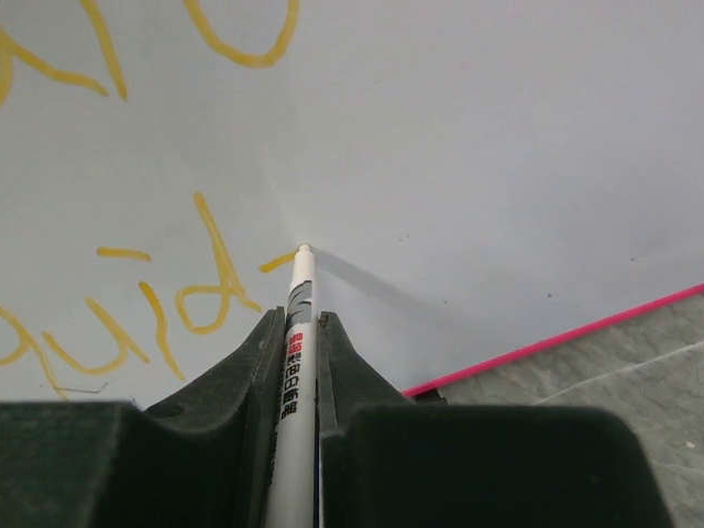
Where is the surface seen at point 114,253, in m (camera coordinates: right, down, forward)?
(-0.088, -0.004, 0.171)

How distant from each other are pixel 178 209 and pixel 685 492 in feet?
0.988

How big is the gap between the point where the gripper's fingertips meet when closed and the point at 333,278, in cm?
5.3

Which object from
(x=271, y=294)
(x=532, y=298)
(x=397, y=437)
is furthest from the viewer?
(x=532, y=298)

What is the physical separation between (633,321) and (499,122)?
0.172 meters

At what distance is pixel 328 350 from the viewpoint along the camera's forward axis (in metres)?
0.109

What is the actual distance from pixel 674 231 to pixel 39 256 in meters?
0.269

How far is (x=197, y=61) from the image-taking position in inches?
5.49

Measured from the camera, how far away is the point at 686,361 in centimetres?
27.7

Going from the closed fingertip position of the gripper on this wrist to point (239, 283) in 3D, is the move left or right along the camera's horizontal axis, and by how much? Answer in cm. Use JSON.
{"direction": "left", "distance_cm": 3.0}

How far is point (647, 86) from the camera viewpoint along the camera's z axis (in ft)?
0.585

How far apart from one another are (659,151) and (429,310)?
0.113m

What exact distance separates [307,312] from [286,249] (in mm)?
51

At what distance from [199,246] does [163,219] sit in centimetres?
1.7

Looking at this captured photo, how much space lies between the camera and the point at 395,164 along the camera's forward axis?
0.175 m

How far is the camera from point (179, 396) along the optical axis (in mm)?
83

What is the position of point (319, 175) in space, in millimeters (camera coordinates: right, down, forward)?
(-12, -32, 171)

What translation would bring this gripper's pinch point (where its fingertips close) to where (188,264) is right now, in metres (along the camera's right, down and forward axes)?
(-0.048, -0.018, 0.033)

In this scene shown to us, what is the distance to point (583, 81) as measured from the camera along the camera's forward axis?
0.563ft

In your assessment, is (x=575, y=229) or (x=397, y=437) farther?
(x=575, y=229)

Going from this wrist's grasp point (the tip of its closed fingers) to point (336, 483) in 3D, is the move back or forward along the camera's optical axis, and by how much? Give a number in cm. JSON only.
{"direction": "back", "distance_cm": 9.7}

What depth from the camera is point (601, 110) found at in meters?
0.180

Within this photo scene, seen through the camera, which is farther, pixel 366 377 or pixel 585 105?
pixel 585 105

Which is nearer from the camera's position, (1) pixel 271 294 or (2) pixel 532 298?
(1) pixel 271 294

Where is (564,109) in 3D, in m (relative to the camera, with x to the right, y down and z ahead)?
(0.076, -0.056, 0.176)

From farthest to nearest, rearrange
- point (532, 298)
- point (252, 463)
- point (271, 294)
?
point (532, 298) > point (271, 294) > point (252, 463)

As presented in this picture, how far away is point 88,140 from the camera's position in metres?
0.145
